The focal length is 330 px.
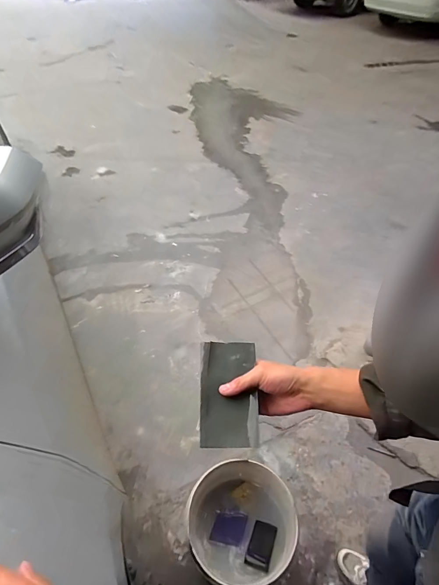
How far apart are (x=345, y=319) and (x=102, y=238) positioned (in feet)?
5.120

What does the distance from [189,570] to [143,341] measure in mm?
1005

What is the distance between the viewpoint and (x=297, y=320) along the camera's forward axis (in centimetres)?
186.5

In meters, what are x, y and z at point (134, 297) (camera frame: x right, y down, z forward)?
(-0.499, 0.027, 1.968)

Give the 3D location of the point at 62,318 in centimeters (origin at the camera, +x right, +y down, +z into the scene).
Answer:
(-56.8, 9.3, 120.7)

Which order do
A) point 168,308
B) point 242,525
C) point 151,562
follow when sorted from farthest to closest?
1. point 168,308
2. point 151,562
3. point 242,525

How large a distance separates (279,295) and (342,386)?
1546 millimetres

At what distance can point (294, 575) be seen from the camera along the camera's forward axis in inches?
43.61

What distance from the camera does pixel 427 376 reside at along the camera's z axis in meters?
1.595

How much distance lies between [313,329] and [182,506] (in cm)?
105.8

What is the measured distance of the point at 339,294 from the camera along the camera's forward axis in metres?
1.946

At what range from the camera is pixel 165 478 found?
4.365 ft

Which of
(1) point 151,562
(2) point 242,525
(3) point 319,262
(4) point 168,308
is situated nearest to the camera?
(2) point 242,525

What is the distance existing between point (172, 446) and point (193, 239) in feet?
4.426

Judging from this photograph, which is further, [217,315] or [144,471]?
[217,315]

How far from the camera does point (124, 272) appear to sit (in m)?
2.085

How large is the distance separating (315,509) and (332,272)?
1.294m

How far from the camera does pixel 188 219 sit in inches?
96.77

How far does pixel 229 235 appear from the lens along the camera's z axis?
2339mm

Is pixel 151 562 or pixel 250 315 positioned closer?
pixel 151 562

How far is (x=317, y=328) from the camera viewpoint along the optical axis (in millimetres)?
1818

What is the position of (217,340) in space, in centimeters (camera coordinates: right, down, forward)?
(-0.8, 25.8, 179.1)

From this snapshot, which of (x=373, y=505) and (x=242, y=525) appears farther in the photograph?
(x=373, y=505)
